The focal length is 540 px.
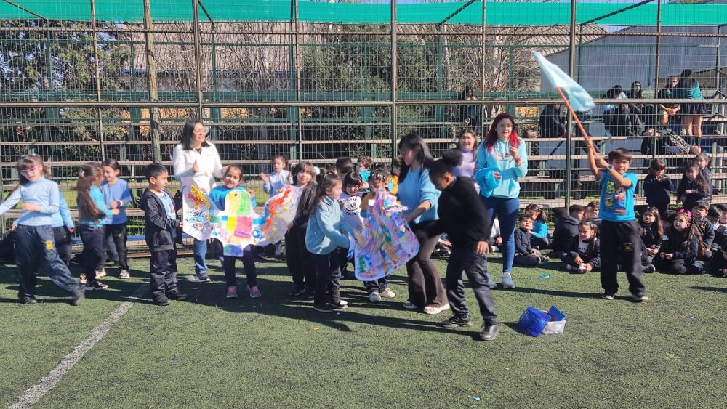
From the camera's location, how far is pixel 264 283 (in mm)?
6992

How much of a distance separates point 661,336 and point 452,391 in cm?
233

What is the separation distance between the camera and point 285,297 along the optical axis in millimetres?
6340

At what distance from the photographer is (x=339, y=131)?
34.7 feet

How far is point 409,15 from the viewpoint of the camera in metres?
11.9

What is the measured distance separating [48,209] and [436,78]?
8.11 metres

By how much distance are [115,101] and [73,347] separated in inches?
184

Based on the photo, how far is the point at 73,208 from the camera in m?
9.35

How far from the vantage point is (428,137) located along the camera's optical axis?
37.4 ft

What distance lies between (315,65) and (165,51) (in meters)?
3.56

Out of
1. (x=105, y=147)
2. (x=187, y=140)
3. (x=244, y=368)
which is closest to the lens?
(x=244, y=368)

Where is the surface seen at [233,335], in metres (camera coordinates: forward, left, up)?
(5.03, 1.20, -1.22)

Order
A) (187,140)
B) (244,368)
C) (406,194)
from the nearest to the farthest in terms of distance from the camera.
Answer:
(244,368) < (406,194) < (187,140)

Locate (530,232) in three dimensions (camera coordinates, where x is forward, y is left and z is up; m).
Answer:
(8.44, -2.59, -0.43)

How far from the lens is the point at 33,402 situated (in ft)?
12.2

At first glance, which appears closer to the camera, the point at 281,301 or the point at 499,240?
the point at 281,301

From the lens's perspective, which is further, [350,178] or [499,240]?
[499,240]

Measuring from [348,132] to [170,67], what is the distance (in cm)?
440

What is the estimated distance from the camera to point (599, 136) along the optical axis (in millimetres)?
11805

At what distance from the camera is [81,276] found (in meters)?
7.08

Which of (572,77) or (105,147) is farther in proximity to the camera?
(105,147)

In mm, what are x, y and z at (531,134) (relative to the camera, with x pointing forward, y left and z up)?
(12727, -3941, 1634)

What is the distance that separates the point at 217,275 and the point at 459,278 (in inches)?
149
